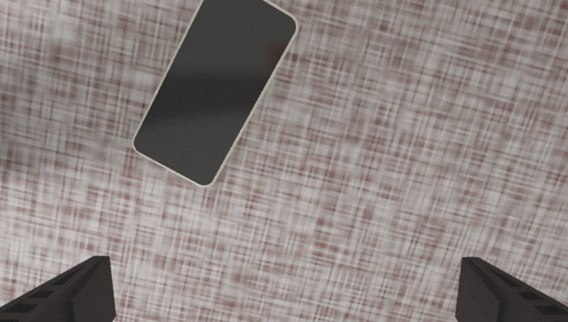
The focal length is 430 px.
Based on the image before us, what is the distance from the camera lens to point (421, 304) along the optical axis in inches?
14.31

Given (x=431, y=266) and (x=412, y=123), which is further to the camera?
(x=431, y=266)

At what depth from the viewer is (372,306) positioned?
364 mm

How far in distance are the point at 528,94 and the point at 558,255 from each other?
13.7 cm

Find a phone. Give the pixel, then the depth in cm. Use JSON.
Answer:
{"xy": [214, 86], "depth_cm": 31.4}

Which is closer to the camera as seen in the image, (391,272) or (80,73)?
(80,73)

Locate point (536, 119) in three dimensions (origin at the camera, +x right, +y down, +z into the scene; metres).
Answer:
(0.192, -0.031, 0.328)

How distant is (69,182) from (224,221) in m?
0.124

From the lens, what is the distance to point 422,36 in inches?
12.36

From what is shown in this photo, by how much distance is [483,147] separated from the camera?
0.333 metres

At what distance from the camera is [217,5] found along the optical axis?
0.301 meters

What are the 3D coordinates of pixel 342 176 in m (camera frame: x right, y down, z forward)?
(0.046, 0.012, 0.338)

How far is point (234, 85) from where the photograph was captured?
0.314 metres

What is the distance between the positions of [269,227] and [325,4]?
174 mm

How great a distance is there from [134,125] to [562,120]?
0.325 m

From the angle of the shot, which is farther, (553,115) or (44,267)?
(44,267)

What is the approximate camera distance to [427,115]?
1.073ft

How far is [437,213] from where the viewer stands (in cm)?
34.5
